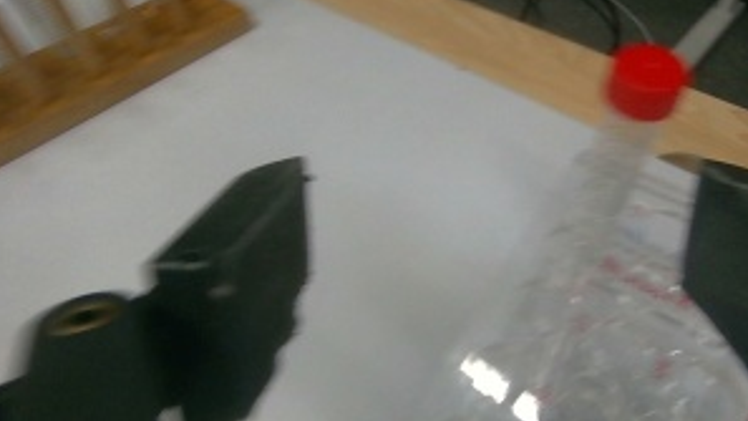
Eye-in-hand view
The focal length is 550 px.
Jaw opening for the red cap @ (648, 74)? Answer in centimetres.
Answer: Maybe 2.0 centimetres.
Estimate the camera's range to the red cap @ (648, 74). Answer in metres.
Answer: Close to 0.143 metres.
